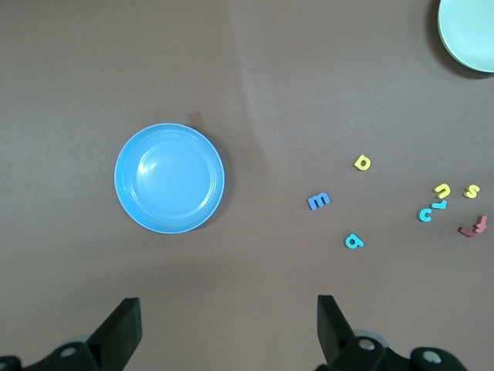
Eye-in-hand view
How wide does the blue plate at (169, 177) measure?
Approx. 19.7 centimeters.
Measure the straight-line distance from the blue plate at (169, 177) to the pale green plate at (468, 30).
Approx. 59.2 centimeters.
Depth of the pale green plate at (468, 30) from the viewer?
Approx. 52.2 centimeters.
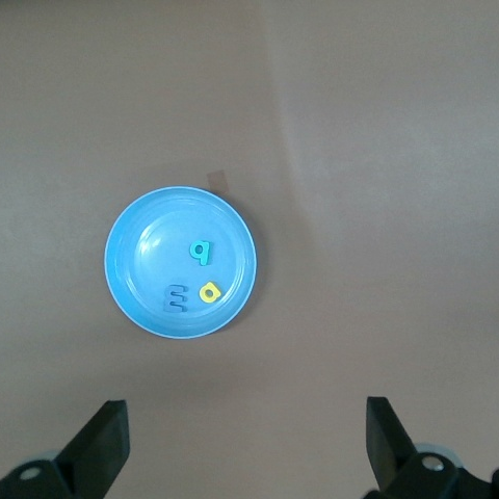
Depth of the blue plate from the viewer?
Approx. 54.0 centimeters.
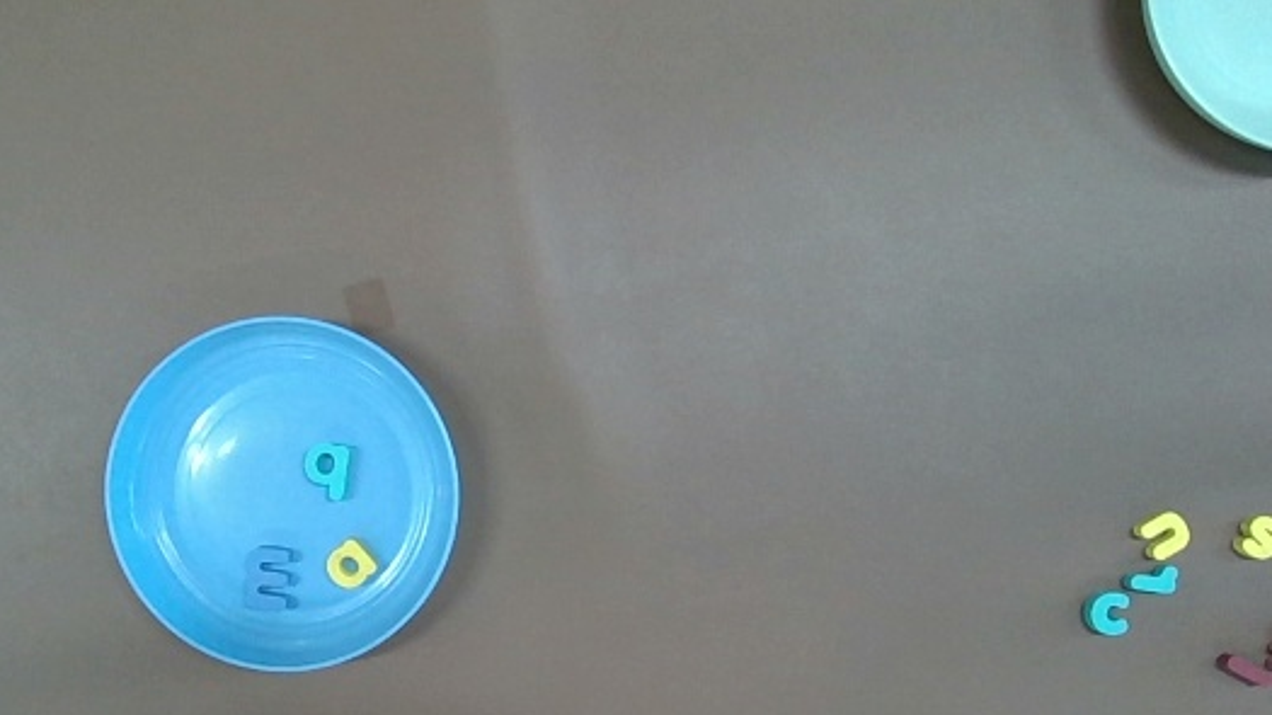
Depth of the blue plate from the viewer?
Approx. 54.1 centimeters.
